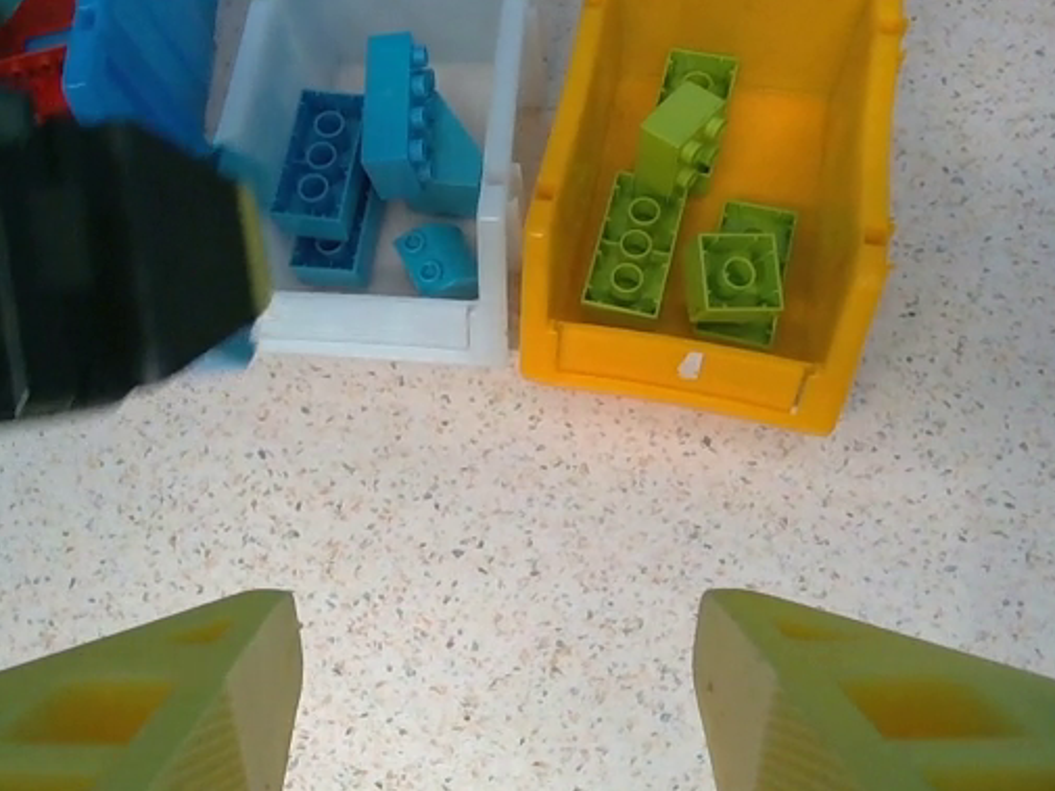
If the green brick near x=734, y=272 were set centered on the yellow bin near x=811, y=26, would some of the yellow bin near x=811, y=26 still show around it when seen from above?
A) no
B) yes
Answer: B)
From one position equally far from both, which of the green brick near x=734, y=272 or the yellow bin near x=811, y=26 would still fit entirely in the frame at a tighter zoom?
A) the yellow bin
B) the green brick
Answer: B)
